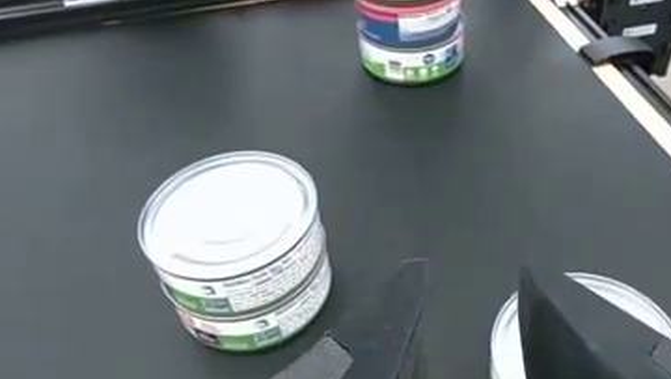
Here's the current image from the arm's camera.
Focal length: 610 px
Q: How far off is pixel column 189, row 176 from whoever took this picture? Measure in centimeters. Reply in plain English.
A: Along the camera's viewing axis, pixel column 189, row 176 is 32.4 cm out.
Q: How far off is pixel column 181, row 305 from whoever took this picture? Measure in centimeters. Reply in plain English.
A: Along the camera's viewing axis, pixel column 181, row 305 is 29.8 cm out.
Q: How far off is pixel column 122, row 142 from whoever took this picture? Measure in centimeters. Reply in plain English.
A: Along the camera's viewing axis, pixel column 122, row 142 is 46.2 cm out.
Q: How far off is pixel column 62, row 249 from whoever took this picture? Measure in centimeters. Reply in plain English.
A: Along the camera's viewing axis, pixel column 62, row 249 is 38.9 cm out.
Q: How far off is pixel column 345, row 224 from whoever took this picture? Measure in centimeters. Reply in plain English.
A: Along the camera's viewing axis, pixel column 345, row 224 is 37.4 cm out.
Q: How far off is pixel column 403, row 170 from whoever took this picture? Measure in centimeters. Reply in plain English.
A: Along the camera's viewing axis, pixel column 403, row 170 is 40.2 cm out.
